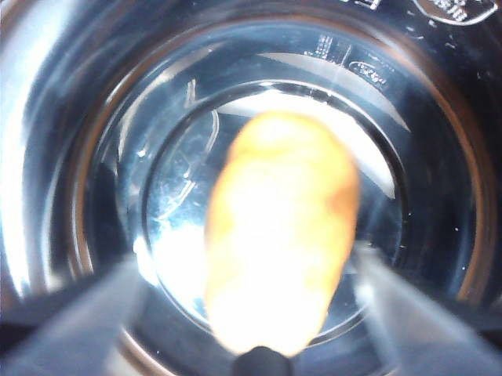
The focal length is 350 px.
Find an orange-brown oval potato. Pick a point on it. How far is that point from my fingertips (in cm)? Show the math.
Where the fingertips would meet: pixel (256, 255), depth ≈ 13.4 cm
Orange-brown oval potato: pixel (285, 201), depth ≈ 12.1 cm
Forward = object depth − fingertip depth = 12.1 − 13.4 = -1.3 cm
Right of the fingertips ≈ 1.0 cm
Down from the fingertips ≈ -2.1 cm
Straight-line distance = √(forward² + right² + down²) = √((-1.3)² + 1.0² + (-2.1)²) = 2.7 cm
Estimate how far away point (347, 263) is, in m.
0.13
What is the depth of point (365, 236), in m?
0.18
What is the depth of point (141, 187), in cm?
17.8
